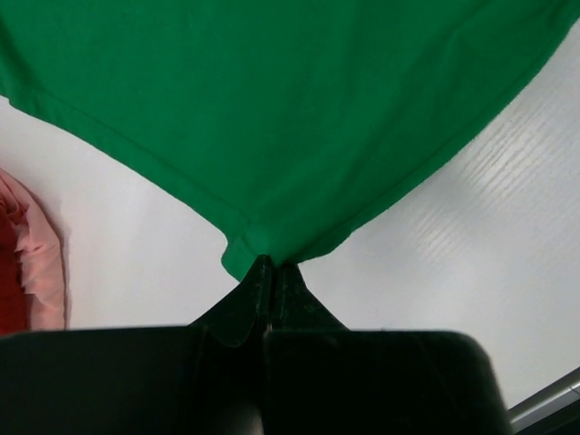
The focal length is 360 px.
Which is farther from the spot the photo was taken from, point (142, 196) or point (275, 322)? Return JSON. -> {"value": "point (142, 196)"}
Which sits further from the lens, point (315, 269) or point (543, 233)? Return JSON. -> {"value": "point (315, 269)"}
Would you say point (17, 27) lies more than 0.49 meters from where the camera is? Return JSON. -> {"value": false}
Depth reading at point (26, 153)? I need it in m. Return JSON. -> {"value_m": 0.297}
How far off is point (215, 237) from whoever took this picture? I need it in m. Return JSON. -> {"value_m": 0.264}
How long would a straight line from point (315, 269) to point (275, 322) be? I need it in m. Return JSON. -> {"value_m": 0.164}
